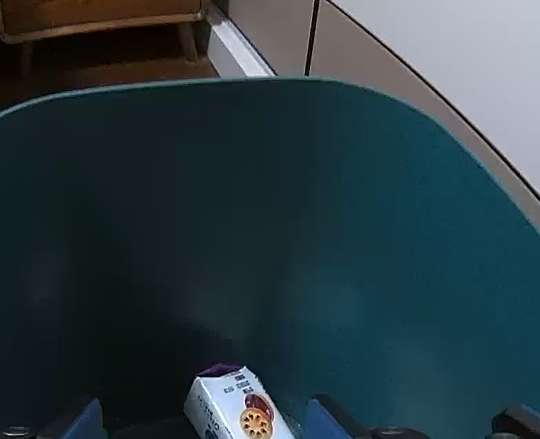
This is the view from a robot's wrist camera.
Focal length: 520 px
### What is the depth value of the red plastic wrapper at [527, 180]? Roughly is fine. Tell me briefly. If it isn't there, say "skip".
skip

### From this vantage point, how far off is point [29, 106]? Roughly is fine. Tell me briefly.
From where the picture was taken, point [29, 106] is about 0.21m away.

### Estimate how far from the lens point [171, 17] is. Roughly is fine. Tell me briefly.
Point [171, 17] appears at a camera distance of 1.11m.

